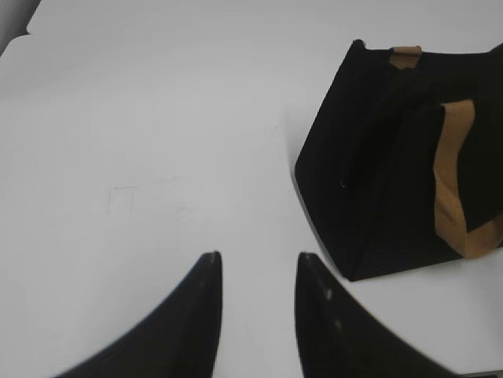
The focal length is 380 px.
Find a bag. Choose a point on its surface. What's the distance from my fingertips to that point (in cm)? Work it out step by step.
Where the fingertips would meet: pixel (260, 282), depth ≈ 12.0 cm
Bag: pixel (378, 172), depth ≈ 30.8 cm
Ahead = object depth - fingertip depth = 30.8 - 12.0 = 18.8 cm
Right of the fingertips ≈ 9.7 cm
Down from the fingertips ≈ -3.7 cm
Total distance = √(ahead² + right² + down²) = √(18.8² + 9.7² + (-3.7)²) = 21.5 cm
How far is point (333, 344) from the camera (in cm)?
7.5
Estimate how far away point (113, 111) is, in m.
0.525
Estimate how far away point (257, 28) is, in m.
0.700
